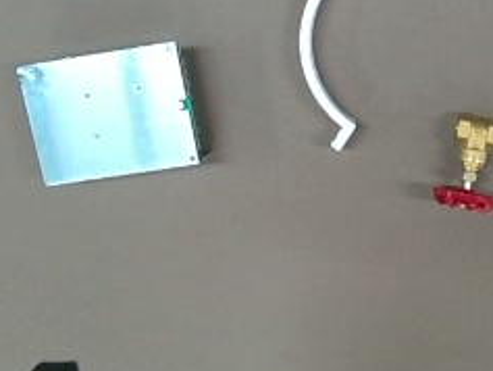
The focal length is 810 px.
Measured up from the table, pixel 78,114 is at 34 millimeters.
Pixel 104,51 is 0 millimeters above the table.
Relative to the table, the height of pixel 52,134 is 34 millimeters.
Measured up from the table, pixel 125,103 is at 34 millimeters.
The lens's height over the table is 650 millimeters.
